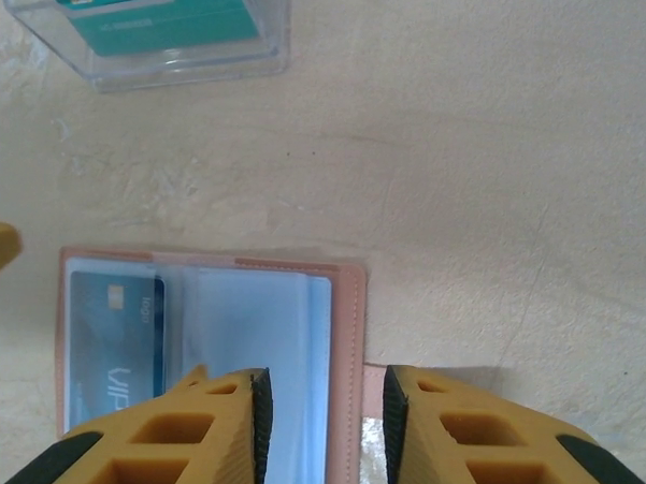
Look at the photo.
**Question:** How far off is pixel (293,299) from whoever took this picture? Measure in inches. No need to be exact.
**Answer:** 7 in.

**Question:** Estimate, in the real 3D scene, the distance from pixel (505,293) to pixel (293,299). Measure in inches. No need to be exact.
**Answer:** 3 in.

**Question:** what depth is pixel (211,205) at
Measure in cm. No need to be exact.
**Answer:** 20 cm.

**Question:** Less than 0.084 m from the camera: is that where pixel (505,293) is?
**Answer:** No.

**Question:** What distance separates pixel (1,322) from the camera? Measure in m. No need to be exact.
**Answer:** 0.24 m.

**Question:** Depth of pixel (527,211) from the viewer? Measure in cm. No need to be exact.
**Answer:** 16 cm.

